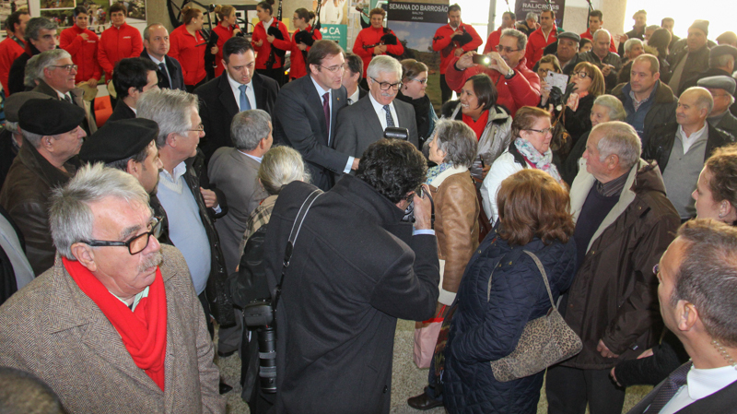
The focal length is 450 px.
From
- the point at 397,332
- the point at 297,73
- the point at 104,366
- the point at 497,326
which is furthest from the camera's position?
the point at 297,73

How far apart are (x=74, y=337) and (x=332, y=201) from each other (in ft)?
2.75

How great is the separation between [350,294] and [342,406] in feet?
1.39

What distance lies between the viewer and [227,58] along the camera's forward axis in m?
3.82

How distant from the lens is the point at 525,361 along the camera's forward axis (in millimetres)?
1816

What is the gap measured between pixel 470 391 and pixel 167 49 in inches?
185

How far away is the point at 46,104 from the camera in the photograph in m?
2.23

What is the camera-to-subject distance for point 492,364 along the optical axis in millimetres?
1885

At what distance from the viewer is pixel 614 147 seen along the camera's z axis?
230cm

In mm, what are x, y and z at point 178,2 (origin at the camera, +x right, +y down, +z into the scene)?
(-3810, -4096, 8945)

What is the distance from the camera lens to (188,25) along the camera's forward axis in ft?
20.6

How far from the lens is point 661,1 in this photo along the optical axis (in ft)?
34.3

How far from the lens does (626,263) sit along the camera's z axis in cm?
208

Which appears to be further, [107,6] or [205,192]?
[107,6]

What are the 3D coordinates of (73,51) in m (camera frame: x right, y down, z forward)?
(-4.14, -2.18, 6.26)

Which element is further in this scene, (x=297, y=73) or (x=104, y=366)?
(x=297, y=73)

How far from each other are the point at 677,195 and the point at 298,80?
3041 mm

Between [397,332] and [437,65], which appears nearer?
[397,332]

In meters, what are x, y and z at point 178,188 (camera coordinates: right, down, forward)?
(-0.96, -0.09, 2.25)

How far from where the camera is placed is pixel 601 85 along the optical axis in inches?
172

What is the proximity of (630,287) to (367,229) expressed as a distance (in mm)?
1385

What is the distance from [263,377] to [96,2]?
7.52m

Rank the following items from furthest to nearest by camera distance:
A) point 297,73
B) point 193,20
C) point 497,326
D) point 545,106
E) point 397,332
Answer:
point 297,73, point 193,20, point 545,106, point 397,332, point 497,326
